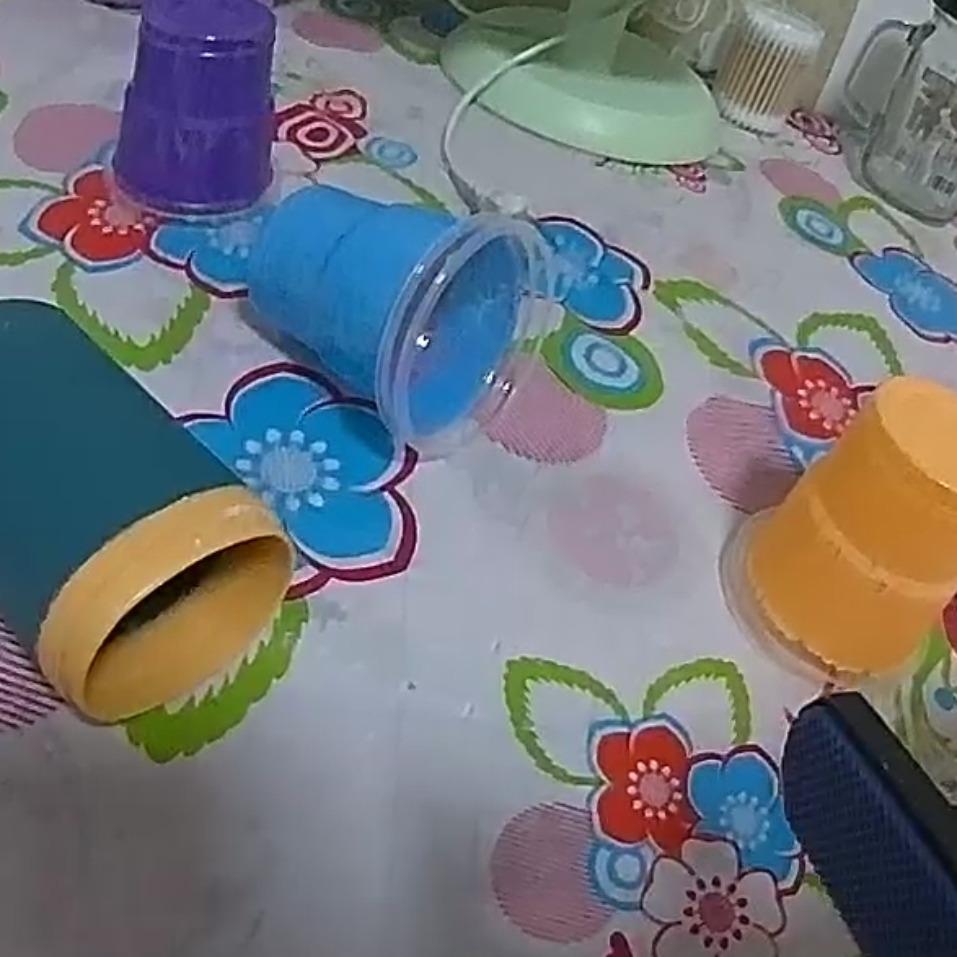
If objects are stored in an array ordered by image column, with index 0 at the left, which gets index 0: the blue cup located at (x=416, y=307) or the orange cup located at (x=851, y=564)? the blue cup
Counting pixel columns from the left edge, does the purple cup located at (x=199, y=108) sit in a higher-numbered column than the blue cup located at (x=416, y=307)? no
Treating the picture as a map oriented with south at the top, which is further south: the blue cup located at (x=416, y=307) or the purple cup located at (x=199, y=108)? the purple cup
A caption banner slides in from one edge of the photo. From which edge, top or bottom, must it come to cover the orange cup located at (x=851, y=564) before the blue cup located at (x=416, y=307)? bottom
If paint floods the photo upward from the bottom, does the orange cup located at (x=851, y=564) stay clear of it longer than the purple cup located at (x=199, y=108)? no
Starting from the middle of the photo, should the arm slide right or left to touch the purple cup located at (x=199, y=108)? left
